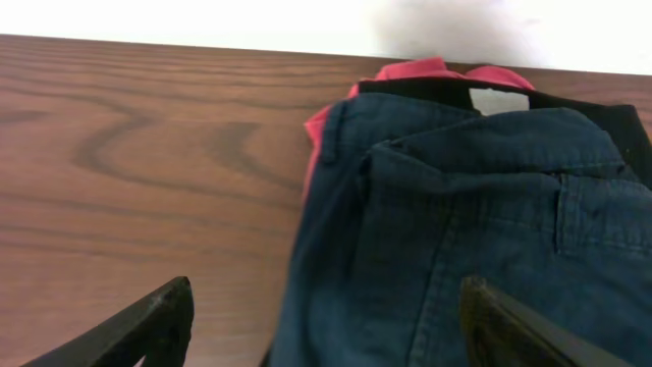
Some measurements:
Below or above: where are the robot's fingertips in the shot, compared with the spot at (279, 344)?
above
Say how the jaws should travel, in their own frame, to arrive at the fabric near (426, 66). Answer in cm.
right 7.2cm; up 4.8cm; forward 17.6cm
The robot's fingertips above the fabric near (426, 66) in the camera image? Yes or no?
no
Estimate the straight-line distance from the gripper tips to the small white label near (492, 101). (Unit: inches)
about 8.0in
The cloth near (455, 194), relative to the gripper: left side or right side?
right
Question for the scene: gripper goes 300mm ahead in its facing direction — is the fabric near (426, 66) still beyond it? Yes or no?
no
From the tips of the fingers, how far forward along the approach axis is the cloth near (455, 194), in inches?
about 3.2in
